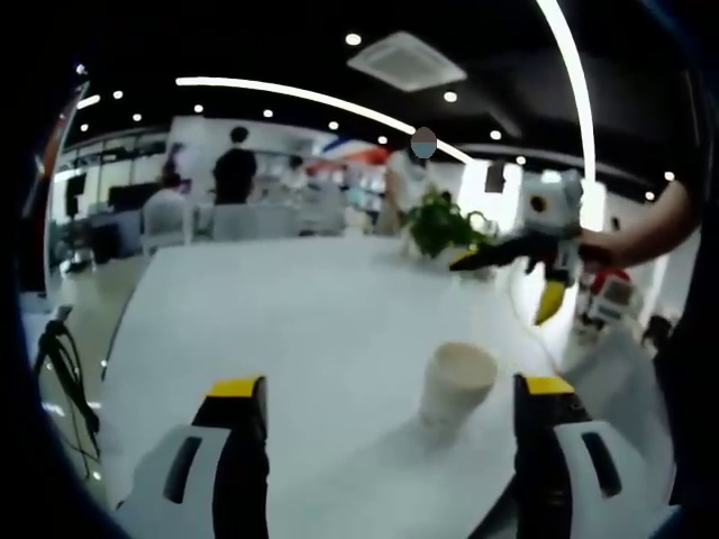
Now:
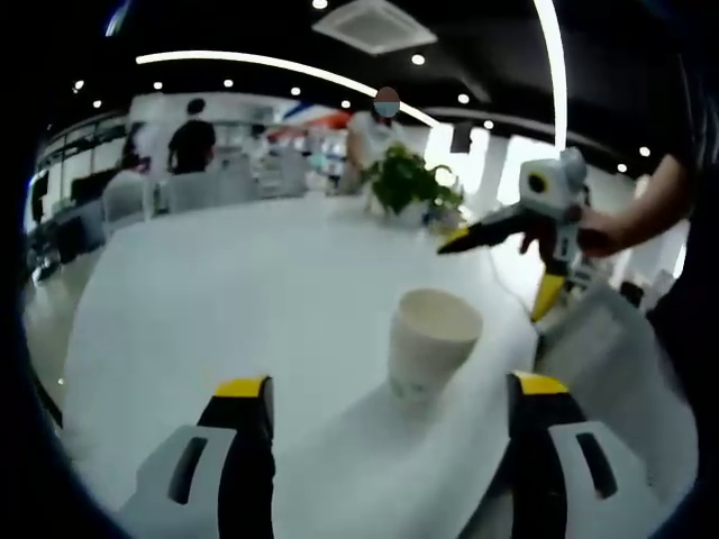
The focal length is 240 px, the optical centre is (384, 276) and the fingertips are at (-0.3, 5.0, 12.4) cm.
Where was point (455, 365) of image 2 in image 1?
[474, 403]
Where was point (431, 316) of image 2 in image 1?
[458, 365]
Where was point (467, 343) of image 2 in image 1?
[484, 386]
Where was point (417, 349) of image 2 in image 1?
[445, 390]
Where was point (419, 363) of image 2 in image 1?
[446, 400]
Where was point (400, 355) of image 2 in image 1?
[431, 394]
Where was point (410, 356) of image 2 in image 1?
[439, 395]
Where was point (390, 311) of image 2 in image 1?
[425, 358]
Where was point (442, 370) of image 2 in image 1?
[464, 406]
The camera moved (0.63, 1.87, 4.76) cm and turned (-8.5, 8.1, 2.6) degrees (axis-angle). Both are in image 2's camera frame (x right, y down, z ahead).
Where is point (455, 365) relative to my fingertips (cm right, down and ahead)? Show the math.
Same point in image 1: (474, 403)
Lens distortion: too large to triangulate
Estimated depth: about 17.4 cm
Right of the camera: about 5.6 cm
Down from the camera: about 7.0 cm
From the fingertips = (right, down, depth) - fingertips = (5.6, 7.0, 17.4) - (-0.3, 5.0, 12.4) = (5.9, 2.0, 5.0) cm
Would the fingertips close on that exact spot? no
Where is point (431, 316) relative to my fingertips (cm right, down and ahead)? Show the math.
Same point in image 1: (458, 365)
Lens distortion: small
With the camera's turn undone = (458, 365) rotated by (8.5, -8.1, -2.6) degrees = (423, 322)
Parallax in x = 423 - 431 = -8 px, too small to triangulate
Estimated depth: about 19.1 cm
Right of the camera: about 3.9 cm
Down from the camera: about 3.2 cm
From the fingertips = (right, down, depth) - fingertips = (3.9, 3.2, 19.1) - (-0.3, 5.0, 12.4) = (4.2, -1.8, 6.7) cm
Would the fingertips close on that exact spot? no
